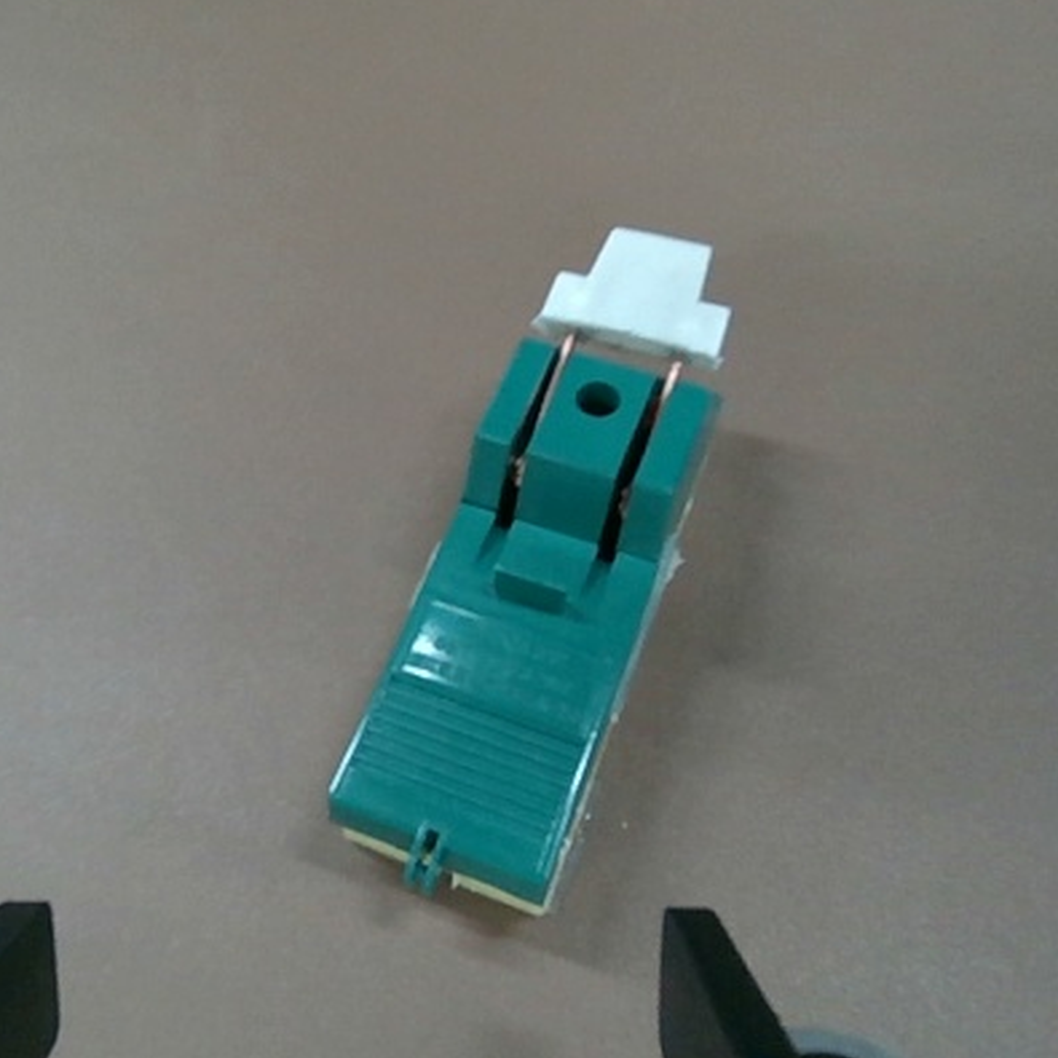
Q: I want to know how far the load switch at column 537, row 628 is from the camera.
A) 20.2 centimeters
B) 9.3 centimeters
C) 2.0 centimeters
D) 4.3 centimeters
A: A
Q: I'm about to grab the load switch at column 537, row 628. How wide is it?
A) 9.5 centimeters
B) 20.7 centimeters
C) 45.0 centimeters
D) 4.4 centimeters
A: D
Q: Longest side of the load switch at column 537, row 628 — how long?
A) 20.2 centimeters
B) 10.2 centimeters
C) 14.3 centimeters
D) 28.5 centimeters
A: C
